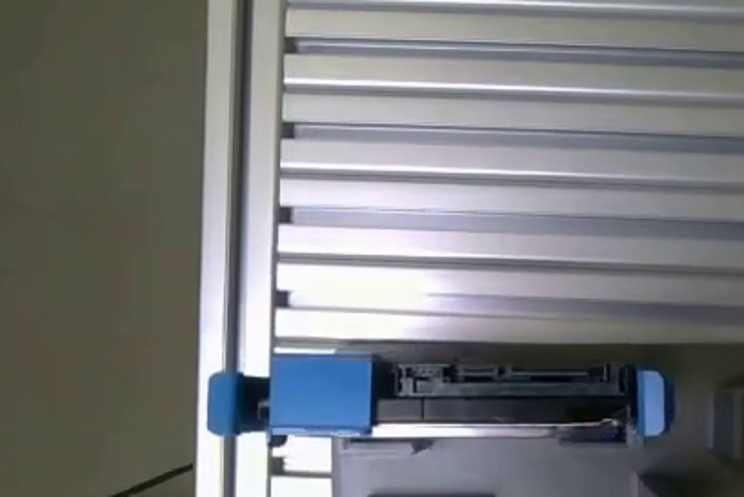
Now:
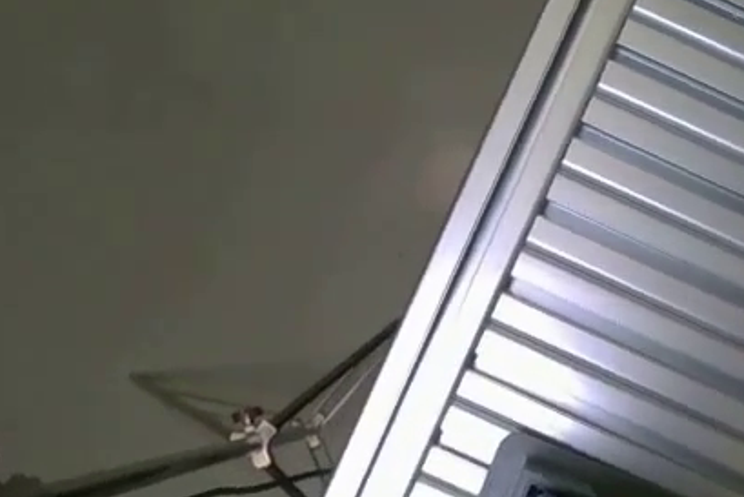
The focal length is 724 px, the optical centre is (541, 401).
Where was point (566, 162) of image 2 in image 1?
[296, 79]
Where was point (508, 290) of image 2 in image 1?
[287, 219]
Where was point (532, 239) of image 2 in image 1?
[286, 164]
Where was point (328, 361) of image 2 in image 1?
hidden
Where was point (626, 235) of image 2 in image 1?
[378, 123]
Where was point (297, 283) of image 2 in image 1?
hidden
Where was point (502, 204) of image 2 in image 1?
[254, 143]
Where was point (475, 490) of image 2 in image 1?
hidden
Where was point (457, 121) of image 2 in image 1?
hidden
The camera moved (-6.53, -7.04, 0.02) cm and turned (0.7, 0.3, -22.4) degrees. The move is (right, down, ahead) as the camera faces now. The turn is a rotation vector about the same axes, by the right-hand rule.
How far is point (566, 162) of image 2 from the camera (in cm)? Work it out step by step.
Match in image 1: (296, 79)
Lens distortion: small
Without the rotation = (296, 79) rotated by (-0.7, -0.3, 22.4) degrees = (432, 20)
Shift in y = 20 - 162 = -142 px
Pixels from centre = 20 - 401 = -381 px
Depth = (focal length * move down - pixels from centre * move ahead) / shift = (724 * (-7.04) - (-381) * 0.02) / (-142) = (-5096.96 - (-7.62)) / (-142) = -5089.34 / (-142) = 35.8 cm
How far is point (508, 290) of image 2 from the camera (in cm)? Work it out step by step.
Match in image 1: (287, 219)
Lens distortion: small
Without the rotation = (287, 219) rotated by (-0.7, -0.3, 22.4) degrees = (370, 144)
Shift in y = 144 - 290 = -146 px
Pixels from centre = 144 - 401 = -257 px
Depth = (focal length * move down - pixels from centre * move ahead) / shift = (724 * (-7.04) - (-257) * 0.02) / (-146) = (-5096.96 - (-5.14)) / (-146) = -5091.82 / (-146) = 34.9 cm
